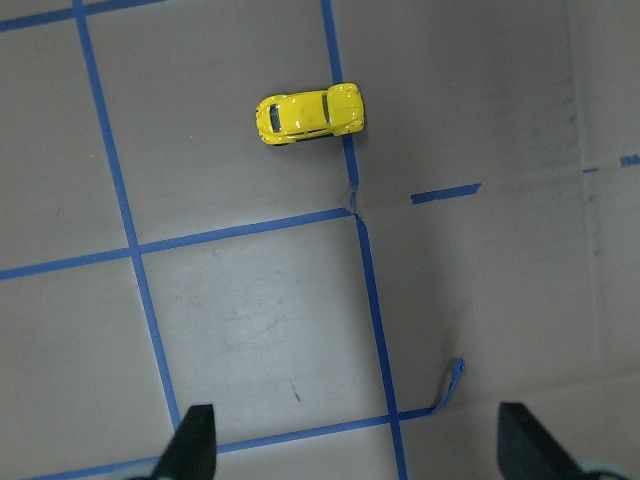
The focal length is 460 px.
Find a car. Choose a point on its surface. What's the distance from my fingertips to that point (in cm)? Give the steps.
Where the fingertips would meet: pixel (358, 408), depth ≈ 16.0 cm
Car: pixel (305, 115), depth ≈ 43.7 cm
Ahead = object depth - fingertip depth = 43.7 - 16.0 = 27.7 cm
Right of the fingertips ≈ -3.0 cm
Down from the fingertips ≈ -17.6 cm
Straight-line distance = sqrt(ahead^2 + right^2 + down^2) = sqrt(27.7^2 + (-3.0)^2 + (-17.6)^2) = 33.0 cm
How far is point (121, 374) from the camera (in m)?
0.513
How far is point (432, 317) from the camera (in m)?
0.509
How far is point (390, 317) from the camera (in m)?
0.508
